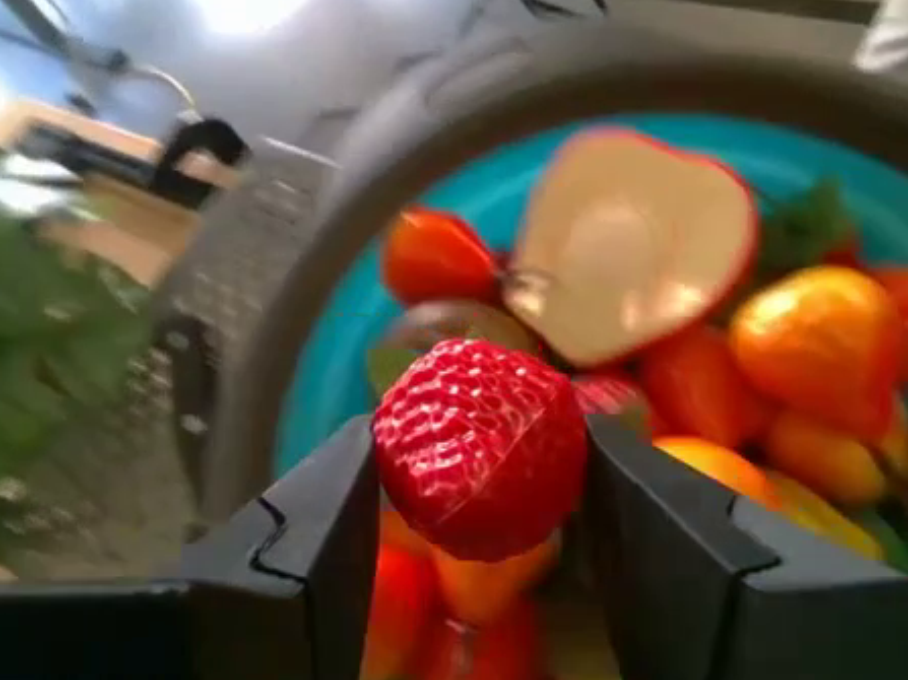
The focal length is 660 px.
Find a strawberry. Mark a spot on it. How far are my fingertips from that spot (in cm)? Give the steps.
Where the fingertips would meet: at (484, 436), depth: about 10.9 cm
Strawberry: at (478, 419), depth: about 8.8 cm
Forward = object depth - fingertip depth = 8.8 - 10.9 = -2.1 cm
Right of the fingertips: about -0.3 cm
Down from the fingertips: about -0.6 cm
Distance = sqrt(forward^2 + right^2 + down^2) = sqrt((-2.1)^2 + (-0.3)^2 + (-0.6)^2) = 2.2 cm
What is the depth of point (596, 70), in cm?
17.8
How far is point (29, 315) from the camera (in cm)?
25.5
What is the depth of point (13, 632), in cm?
3.4
